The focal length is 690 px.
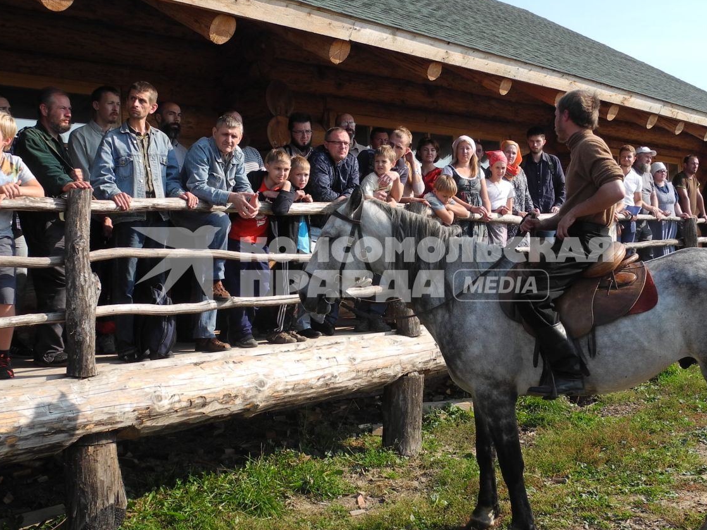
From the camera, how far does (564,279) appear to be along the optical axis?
4.38m

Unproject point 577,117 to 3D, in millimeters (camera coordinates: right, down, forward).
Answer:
(1392, -918, 4227)

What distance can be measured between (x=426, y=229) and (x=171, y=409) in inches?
84.6

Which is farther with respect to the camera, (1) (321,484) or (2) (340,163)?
(2) (340,163)

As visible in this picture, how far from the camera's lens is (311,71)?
8.55 metres

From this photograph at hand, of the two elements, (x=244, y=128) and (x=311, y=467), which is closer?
(x=311, y=467)

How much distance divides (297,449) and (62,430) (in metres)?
2.58

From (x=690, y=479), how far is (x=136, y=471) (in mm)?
4706

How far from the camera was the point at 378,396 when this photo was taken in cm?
821

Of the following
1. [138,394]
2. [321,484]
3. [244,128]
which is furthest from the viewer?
[244,128]

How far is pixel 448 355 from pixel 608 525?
1674mm

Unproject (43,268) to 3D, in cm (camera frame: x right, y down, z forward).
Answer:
(-222, 2, 498)

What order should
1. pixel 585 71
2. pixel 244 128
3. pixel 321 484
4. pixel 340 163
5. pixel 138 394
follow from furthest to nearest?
pixel 585 71, pixel 244 128, pixel 340 163, pixel 321 484, pixel 138 394

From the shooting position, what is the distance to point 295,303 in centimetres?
602

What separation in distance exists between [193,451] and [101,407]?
2292mm

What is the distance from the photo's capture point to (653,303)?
4418 millimetres

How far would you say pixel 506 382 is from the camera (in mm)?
4460

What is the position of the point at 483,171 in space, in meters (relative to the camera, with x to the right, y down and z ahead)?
(1.54, -1.11, 8.09)

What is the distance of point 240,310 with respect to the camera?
5.77 m

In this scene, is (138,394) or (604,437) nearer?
(138,394)

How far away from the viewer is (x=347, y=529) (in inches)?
191

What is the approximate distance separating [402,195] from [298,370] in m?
2.50

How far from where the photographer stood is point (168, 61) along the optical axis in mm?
7865
